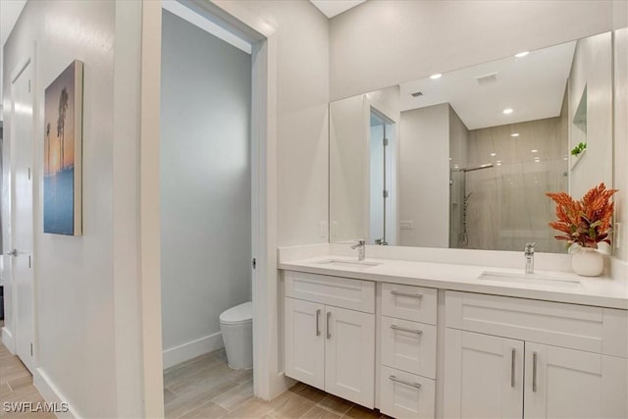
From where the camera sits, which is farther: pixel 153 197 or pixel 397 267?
pixel 397 267

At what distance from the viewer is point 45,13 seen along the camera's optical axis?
2.02m

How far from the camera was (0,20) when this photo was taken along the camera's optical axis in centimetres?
261

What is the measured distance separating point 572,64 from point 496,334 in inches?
59.6

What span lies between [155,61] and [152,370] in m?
1.34

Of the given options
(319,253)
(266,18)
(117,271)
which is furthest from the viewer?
(319,253)

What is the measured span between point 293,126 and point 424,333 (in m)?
1.55

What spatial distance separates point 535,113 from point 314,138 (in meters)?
1.40

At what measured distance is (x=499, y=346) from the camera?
1.32 meters

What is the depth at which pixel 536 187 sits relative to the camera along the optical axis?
5.69ft

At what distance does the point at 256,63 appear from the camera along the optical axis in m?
1.99

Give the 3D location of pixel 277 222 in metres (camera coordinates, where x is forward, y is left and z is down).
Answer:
(2.03, 0.24, 0.08)

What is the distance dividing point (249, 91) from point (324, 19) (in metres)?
1.06

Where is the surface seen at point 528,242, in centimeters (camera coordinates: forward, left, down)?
(174, -121, 19)

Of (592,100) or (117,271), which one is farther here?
(592,100)

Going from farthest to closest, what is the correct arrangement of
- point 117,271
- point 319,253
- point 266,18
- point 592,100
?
point 319,253
point 266,18
point 592,100
point 117,271

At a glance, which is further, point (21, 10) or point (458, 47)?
point (21, 10)

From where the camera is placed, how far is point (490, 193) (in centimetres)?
188

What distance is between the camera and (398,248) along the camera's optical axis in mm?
2197

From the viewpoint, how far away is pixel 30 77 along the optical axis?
2213 mm

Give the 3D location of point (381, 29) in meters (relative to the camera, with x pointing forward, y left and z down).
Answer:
(2.27, -0.50, -1.33)

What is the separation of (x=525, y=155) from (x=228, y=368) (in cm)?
253

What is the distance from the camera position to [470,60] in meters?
1.94
